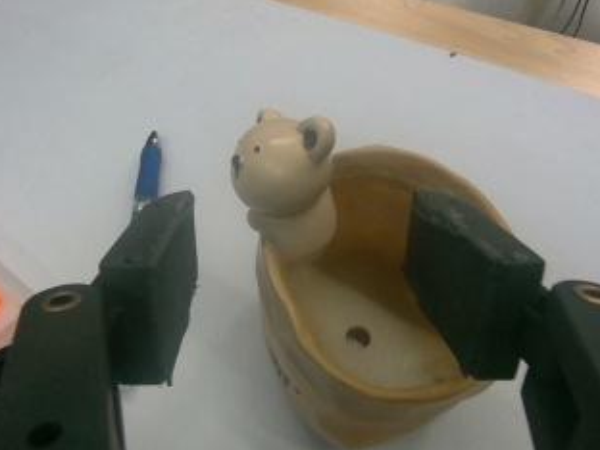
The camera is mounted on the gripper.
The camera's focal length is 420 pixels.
Which one is more in the foreground, pixel [62, 222] or pixel [243, 197]?
pixel [243, 197]
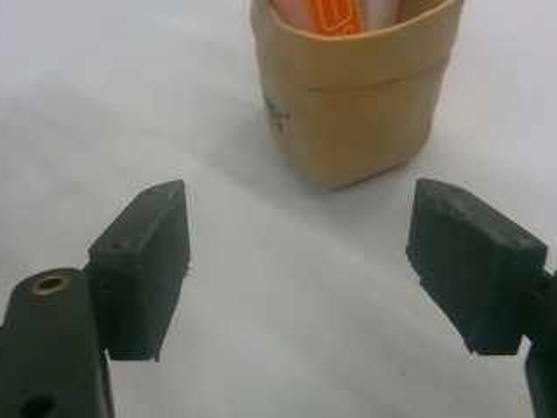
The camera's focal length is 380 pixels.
Which one is more in the foreground, pixel [234, 331] or pixel [173, 249]?
pixel [173, 249]
